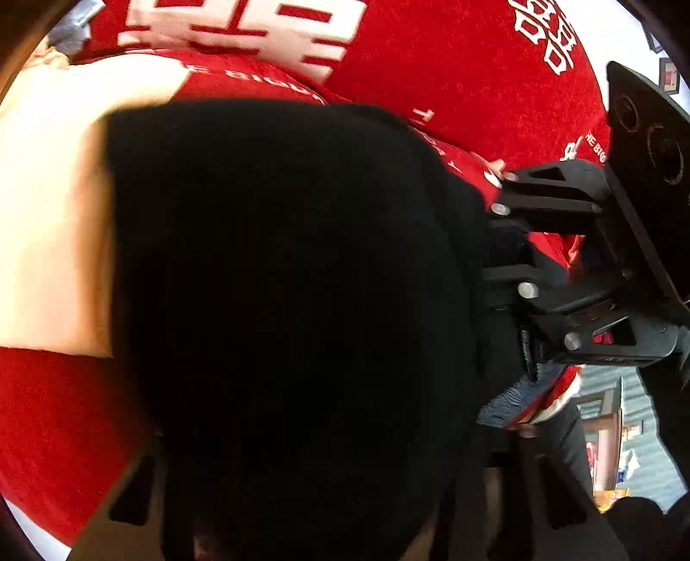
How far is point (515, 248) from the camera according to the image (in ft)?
0.31

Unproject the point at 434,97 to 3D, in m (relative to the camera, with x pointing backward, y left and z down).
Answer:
(-0.363, -0.153, -0.349)

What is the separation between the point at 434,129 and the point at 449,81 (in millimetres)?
113

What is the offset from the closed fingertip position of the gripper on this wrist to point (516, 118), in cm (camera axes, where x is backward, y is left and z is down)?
(-26.9, -36.6, -41.6)

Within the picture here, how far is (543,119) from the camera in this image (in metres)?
0.40

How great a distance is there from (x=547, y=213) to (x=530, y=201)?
11mm

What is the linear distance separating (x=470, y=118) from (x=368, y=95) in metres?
0.21

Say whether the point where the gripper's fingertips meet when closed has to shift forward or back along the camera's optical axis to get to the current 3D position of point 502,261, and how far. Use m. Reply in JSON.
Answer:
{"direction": "back", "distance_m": 0.033}

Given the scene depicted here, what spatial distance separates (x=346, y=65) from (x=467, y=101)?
23.7cm

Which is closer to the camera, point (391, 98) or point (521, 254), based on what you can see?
point (521, 254)

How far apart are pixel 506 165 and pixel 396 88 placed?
14.68 inches

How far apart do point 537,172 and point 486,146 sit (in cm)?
49.4

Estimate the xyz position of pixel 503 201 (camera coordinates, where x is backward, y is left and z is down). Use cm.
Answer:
(-10.3, -7.2, -4.2)

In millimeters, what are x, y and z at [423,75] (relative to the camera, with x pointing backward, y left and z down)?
(-322, -126, -364)

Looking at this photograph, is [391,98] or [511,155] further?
[511,155]

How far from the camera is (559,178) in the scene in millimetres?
110

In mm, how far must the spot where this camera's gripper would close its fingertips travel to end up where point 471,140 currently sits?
562

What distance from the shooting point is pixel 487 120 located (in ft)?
1.33

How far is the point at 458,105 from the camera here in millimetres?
377

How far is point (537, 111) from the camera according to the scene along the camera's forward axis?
1.264 ft

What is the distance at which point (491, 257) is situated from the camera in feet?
0.34

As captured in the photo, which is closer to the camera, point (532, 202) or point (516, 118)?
point (532, 202)

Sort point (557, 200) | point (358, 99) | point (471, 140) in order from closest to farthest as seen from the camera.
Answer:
point (557, 200) < point (358, 99) < point (471, 140)

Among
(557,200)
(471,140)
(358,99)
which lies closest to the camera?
(557,200)

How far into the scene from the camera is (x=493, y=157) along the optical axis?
0.51m

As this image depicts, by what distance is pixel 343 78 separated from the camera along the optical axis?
326 mm
